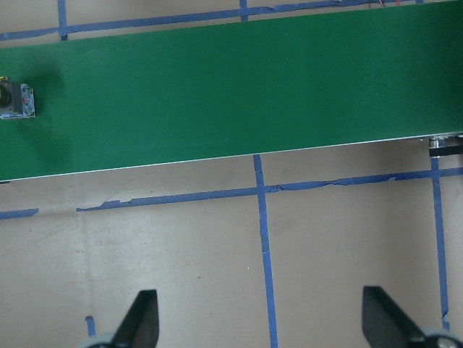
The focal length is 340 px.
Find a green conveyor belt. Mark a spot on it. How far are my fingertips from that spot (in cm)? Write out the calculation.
Where the fingertips would meet: pixel (257, 295), depth ≈ 16.0 cm
Green conveyor belt: pixel (344, 77), depth ≈ 38.1 cm
Ahead = object depth - fingertip depth = 38.1 - 16.0 = 22.1 cm
Right of the fingertips ≈ 11.5 cm
Down from the fingertips ≈ -16.6 cm
Distance = sqrt(ahead^2 + right^2 + down^2) = sqrt(22.1^2 + 11.5^2 + (-16.6)^2) = 29.9 cm
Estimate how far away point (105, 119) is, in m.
0.383
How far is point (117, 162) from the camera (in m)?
0.382
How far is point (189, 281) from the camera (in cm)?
45.9
